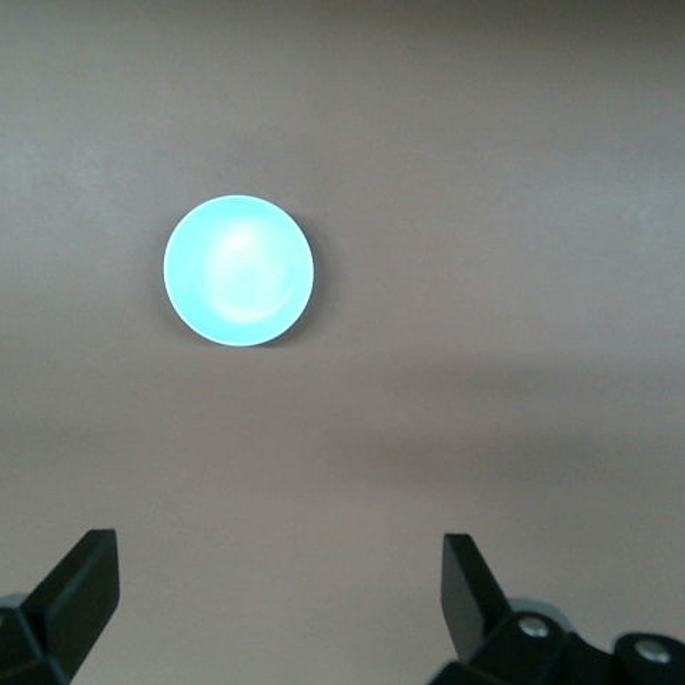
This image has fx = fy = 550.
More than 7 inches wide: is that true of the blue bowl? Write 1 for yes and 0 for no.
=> 0
